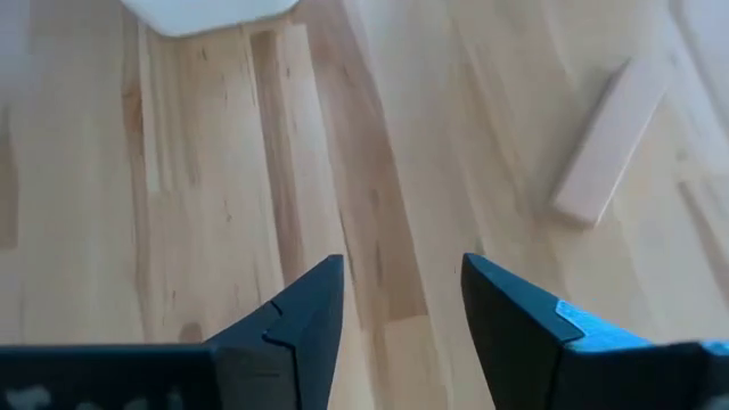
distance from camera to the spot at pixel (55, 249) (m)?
0.254
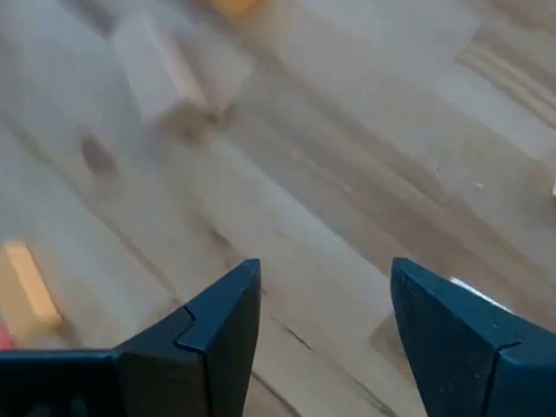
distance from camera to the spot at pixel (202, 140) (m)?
0.229
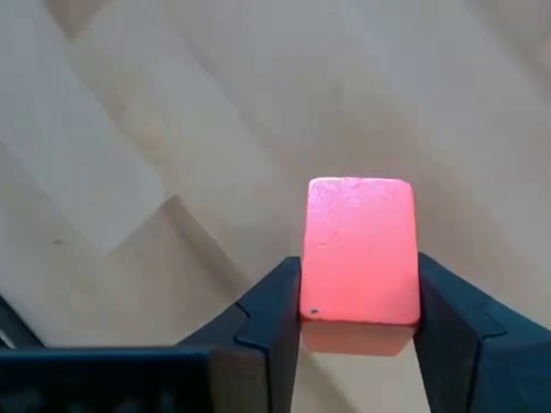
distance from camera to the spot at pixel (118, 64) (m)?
0.150
